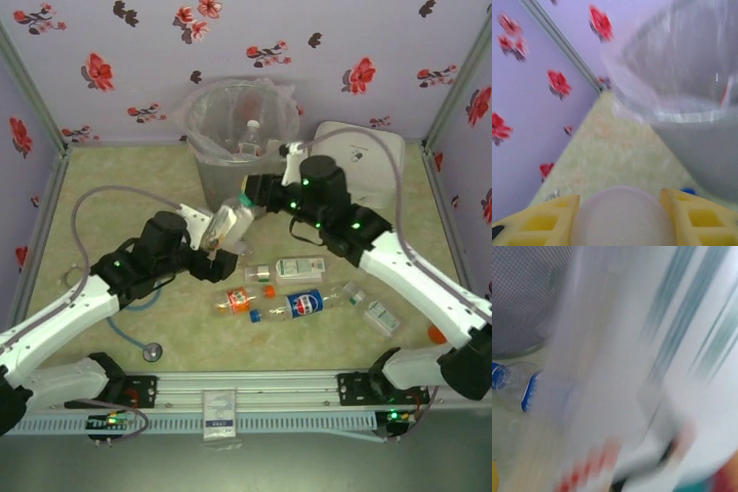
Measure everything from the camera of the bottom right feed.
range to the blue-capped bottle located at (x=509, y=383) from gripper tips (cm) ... 24.8
